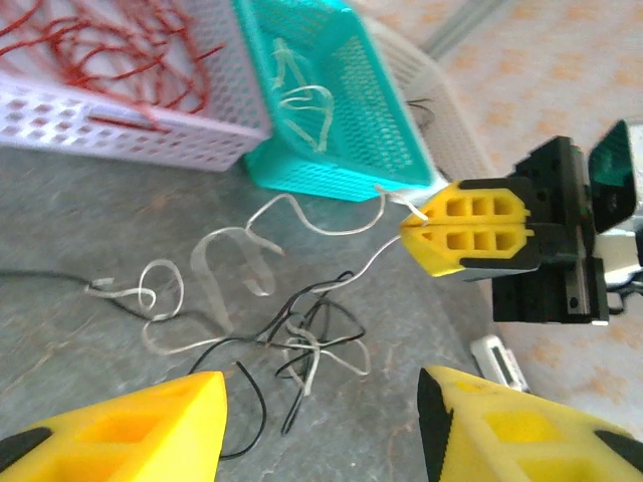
Which of the spot at 408,181 and the spot at 312,19 is at the greater distance from the camera?
The spot at 312,19.
So which is further, the spot at 595,373 or the spot at 49,321?
The spot at 595,373.
What's the distance to the spot at 618,232 from the camera position, in mm?
175 mm.
Can you tell if the spot at 189,208 is more than 220 mm away from the camera?
Yep.
Using depth, how far is the spot at 312,19 from the spot at 408,181, in mm?
332 mm.
Depth to the spot at 206,233, please. Give it in mm.
385 mm.
If you measured straight from the spot at 189,208 to the spot at 49,321 with a ruler, what would you get, in mm?
157 mm.
